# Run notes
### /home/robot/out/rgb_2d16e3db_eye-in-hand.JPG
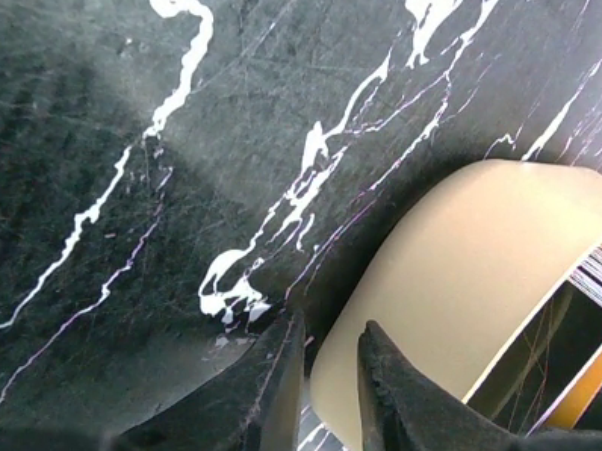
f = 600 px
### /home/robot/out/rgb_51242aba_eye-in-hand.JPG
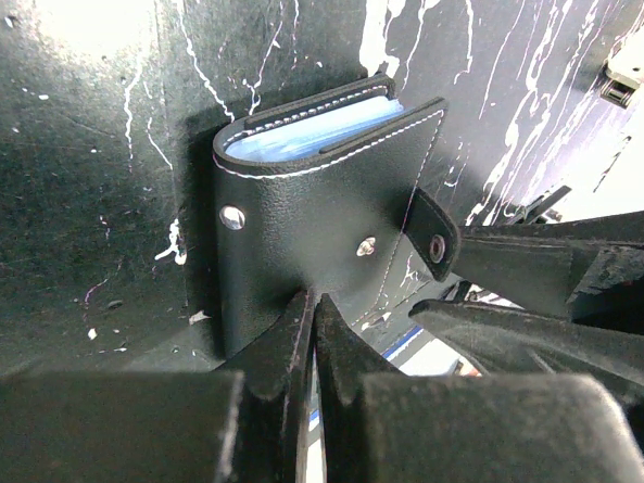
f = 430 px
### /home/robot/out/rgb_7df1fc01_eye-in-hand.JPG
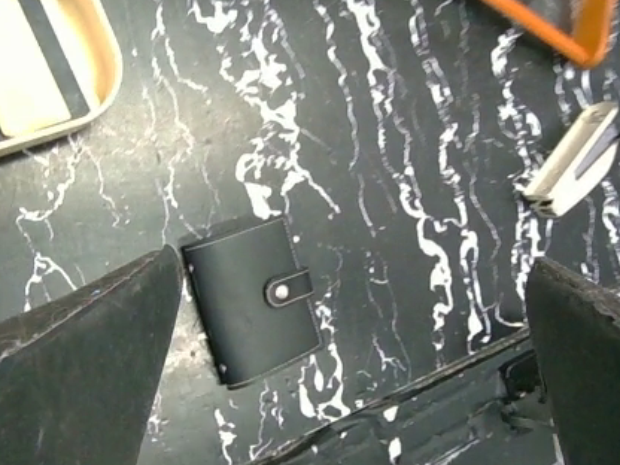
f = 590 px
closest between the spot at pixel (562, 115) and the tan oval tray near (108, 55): tan oval tray near (108, 55)
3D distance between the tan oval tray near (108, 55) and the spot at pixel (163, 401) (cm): 22.6
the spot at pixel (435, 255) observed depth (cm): 51.3
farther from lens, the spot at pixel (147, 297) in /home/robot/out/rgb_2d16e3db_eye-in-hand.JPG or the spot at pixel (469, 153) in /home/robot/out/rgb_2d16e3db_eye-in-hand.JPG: spot at pixel (469, 153) in /home/robot/out/rgb_2d16e3db_eye-in-hand.JPG
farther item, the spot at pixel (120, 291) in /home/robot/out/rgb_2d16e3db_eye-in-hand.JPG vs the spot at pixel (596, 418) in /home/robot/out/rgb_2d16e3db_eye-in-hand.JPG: spot at pixel (596, 418) in /home/robot/out/rgb_2d16e3db_eye-in-hand.JPG
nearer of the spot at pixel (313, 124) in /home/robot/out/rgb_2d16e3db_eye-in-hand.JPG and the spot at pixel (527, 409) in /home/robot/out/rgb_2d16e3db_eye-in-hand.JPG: spot at pixel (313, 124) in /home/robot/out/rgb_2d16e3db_eye-in-hand.JPG
